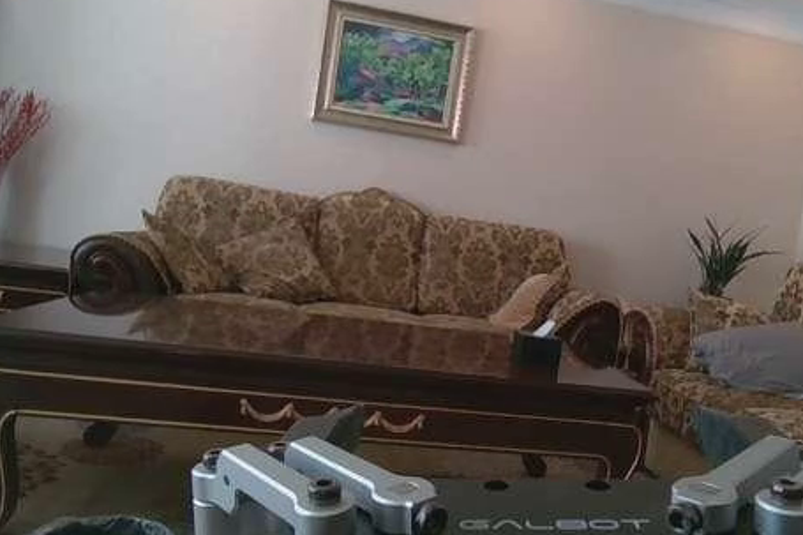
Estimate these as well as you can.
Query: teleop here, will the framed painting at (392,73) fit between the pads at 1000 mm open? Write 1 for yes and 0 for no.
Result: 1
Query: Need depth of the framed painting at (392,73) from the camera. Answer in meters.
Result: 3.762 m
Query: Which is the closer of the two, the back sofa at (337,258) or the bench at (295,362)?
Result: the bench
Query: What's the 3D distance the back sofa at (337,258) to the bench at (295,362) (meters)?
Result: 1.801 m
